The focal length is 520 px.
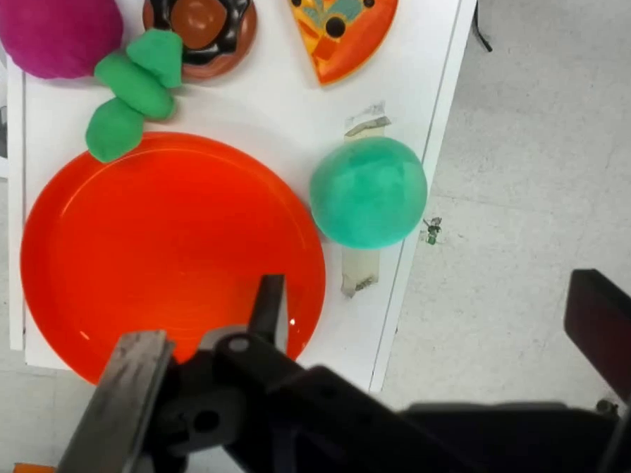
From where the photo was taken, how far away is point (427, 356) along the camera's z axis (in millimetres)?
1357

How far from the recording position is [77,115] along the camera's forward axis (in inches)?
12.25

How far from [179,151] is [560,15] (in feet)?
3.41

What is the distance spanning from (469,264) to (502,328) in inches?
8.15

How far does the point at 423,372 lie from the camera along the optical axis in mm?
1374

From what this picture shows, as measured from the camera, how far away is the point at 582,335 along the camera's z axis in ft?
0.49

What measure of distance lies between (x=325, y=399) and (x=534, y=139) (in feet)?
3.94

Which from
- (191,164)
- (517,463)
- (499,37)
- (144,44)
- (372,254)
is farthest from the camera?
(499,37)

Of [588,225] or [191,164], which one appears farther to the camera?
[588,225]

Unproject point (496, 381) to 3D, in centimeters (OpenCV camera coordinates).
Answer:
(48.8, 38.9, 137.6)

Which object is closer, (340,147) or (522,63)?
(340,147)

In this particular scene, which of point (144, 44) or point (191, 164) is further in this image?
point (191, 164)

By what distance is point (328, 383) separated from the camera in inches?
3.70

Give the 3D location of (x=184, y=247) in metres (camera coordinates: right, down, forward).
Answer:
(-0.084, 0.007, 0.337)

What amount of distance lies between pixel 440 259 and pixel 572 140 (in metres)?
0.40

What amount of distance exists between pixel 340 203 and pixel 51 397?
1.38 meters

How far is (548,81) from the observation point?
110.9 cm

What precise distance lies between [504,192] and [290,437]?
120.0cm

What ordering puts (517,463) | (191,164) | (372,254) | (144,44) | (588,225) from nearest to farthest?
(517,463) → (144,44) → (191,164) → (372,254) → (588,225)

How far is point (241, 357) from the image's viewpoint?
111mm

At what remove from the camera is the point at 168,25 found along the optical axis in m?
0.28

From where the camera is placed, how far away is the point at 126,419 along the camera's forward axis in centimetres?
9.2

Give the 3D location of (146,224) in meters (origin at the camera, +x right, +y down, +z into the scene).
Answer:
(-0.107, -0.008, 0.331)
